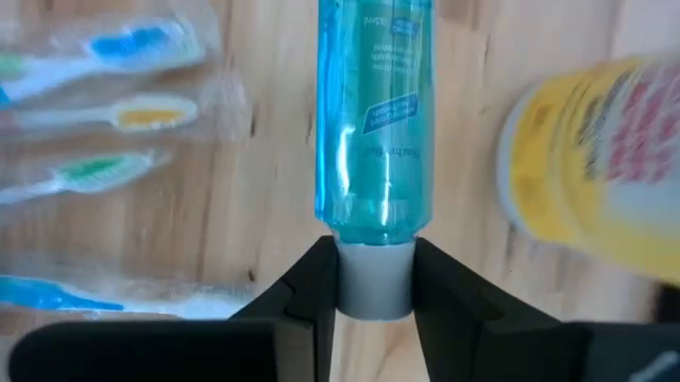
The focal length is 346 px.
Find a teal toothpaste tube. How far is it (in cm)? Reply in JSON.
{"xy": [371, 117], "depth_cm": 8.6}
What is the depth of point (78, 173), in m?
0.132
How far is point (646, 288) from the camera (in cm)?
25.4
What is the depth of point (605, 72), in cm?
15.6
